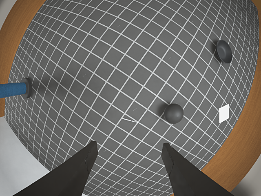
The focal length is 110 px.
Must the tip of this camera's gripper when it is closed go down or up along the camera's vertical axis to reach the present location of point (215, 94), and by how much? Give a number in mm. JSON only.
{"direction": "up", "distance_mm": 66}

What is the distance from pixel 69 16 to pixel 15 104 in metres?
0.502

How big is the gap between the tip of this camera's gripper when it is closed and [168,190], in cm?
49.9

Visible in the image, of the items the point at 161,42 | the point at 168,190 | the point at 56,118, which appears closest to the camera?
the point at 161,42

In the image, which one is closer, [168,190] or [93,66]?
[93,66]

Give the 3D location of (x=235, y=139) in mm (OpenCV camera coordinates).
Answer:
(1845, 720, 1148)

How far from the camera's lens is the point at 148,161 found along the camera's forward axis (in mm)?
336

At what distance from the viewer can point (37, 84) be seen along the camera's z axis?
311mm

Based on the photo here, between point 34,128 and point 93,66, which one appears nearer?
point 93,66

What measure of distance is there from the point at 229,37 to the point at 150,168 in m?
0.627

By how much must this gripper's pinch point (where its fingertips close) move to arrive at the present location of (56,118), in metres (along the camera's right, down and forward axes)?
(-0.272, 0.022, 0.221)

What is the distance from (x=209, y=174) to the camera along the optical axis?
125.3 cm

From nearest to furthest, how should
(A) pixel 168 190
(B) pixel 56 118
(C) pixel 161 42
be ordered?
1. (C) pixel 161 42
2. (B) pixel 56 118
3. (A) pixel 168 190

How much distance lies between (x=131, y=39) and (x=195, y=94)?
0.843ft

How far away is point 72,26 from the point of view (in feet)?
0.916

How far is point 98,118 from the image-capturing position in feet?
1.045

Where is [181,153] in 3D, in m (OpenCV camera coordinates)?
(0.188, 0.203, 0.329)

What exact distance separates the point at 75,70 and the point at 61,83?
2.83 inches

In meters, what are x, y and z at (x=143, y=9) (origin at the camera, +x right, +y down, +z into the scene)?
(0.042, -0.289, 0.267)

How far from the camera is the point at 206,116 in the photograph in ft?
1.009

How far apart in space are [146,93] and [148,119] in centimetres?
8.0

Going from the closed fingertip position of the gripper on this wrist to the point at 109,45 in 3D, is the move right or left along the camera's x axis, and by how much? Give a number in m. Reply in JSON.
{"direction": "left", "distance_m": 0.062}

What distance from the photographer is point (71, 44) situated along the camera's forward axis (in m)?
0.289

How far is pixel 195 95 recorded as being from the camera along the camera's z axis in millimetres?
300

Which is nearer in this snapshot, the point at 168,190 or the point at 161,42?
the point at 161,42

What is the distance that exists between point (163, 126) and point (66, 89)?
0.332 meters

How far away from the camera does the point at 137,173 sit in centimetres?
34.6
